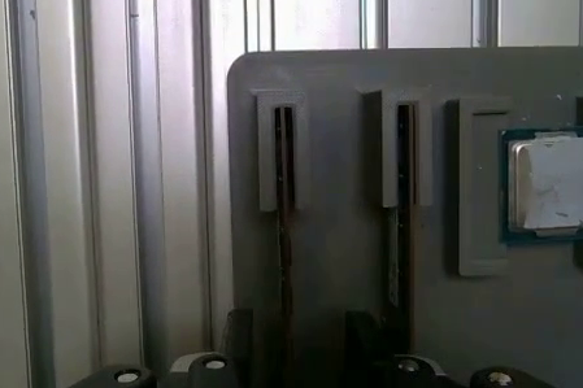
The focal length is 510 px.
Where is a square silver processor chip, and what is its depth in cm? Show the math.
Position in the image: (556, 169)
Endpoints: (556, 134), (556, 234)
Span in the image = 234 − 134 = 100 px
True span ≈ 3.2 cm
Distance from the camera = focal length × true span ÷ span in the image = 510 × 3.2 ÷ 100 = 16.3 cm
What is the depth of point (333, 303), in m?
0.172
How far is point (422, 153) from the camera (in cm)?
15.2
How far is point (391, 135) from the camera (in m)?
0.155
